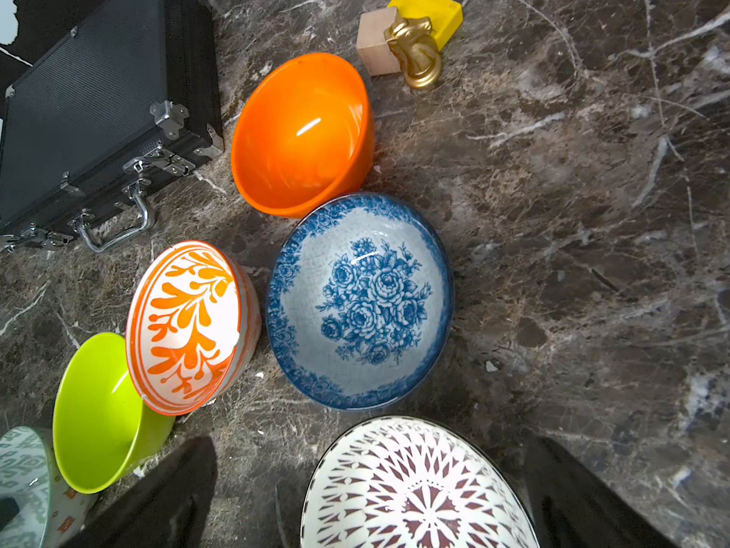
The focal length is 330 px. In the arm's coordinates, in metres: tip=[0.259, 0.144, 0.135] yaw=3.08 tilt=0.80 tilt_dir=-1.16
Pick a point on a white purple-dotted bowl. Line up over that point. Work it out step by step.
White purple-dotted bowl: pixel (413, 495)
Where the gripper would land: (453, 394)
Offset right in the image ≈ -0.023 m
Offset up in the image ≈ -0.053 m
Image right, in the arm's axes = (cos(yaw), sin(yaw)) = (cos(3.08), sin(3.08)) = (-0.998, 0.062)
Image up, in the arm's axes = (-sin(yaw), cos(yaw)) = (-0.062, -0.998)
Move = offset right · image right + offset up · image up = -0.023 · (-0.998, 0.062) + (-0.053) · (-0.062, -0.998) = (0.026, 0.051) m
Goal = tip + move = (0.259, 0.144) + (0.026, 0.051) = (0.285, 0.195) m
Distance to move = √(0.026² + 0.051²) = 0.057 m
Lined up already (within 0.02 m)? 0.057 ≥ 0.02, so no
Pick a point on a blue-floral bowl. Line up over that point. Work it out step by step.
Blue-floral bowl: pixel (359, 298)
Where the gripper would land: (453, 394)
Offset right in the image ≈ -0.061 m
Offset up in the image ≈ 0.058 m
Image right, in the arm's axes = (cos(yaw), sin(yaw)) = (cos(3.08), sin(3.08)) = (-0.998, 0.062)
Image up, in the arm's axes = (-sin(yaw), cos(yaw)) = (-0.062, -0.998)
Move = offset right · image right + offset up · image up = -0.061 · (-0.998, 0.062) + 0.058 · (-0.062, -0.998) = (0.057, -0.062) m
Goal = tip + move = (0.259, 0.144) + (0.057, -0.062) = (0.316, 0.082) m
Distance to move = √(0.057² + (-0.062)²) = 0.084 m
Lined up already (within 0.02 m)? 0.084 ≥ 0.02, so no
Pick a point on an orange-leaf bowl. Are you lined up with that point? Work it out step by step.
Orange-leaf bowl: pixel (191, 324)
Where the gripper would land: (453, 394)
Offset right in the image ≈ -0.210 m
Offset up in the image ≈ 0.043 m
Image right, in the arm's axes = (cos(yaw), sin(yaw)) = (cos(3.08), sin(3.08)) = (-0.998, 0.062)
Image up, in the arm's axes = (-sin(yaw), cos(yaw)) = (-0.062, -0.998)
Move = offset right · image right + offset up · image up = -0.210 · (-0.998, 0.062) + 0.043 · (-0.062, -0.998) = (0.207, -0.056) m
Goal = tip + move = (0.259, 0.144) + (0.207, -0.056) = (0.466, 0.088) m
Distance to move = √(0.207² + (-0.056)²) = 0.214 m
Lined up (within 0.02 m)? 0.214 ≥ 0.02, so no
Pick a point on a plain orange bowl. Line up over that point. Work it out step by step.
Plain orange bowl: pixel (302, 131)
Where the gripper would land: (453, 394)
Offset right in the image ≈ -0.102 m
Offset up in the image ≈ 0.183 m
Image right, in the arm's axes = (cos(yaw), sin(yaw)) = (cos(3.08), sin(3.08)) = (-0.998, 0.062)
Image up, in the arm's axes = (-sin(yaw), cos(yaw)) = (-0.062, -0.998)
Move = offset right · image right + offset up · image up = -0.102 · (-0.998, 0.062) + 0.183 · (-0.062, -0.998) = (0.090, -0.189) m
Goal = tip + move = (0.259, 0.144) + (0.090, -0.189) = (0.349, -0.045) m
Distance to move = √(0.090² + (-0.189)²) = 0.209 m
Lined up already (within 0.02 m)? 0.209 ≥ 0.02, so no
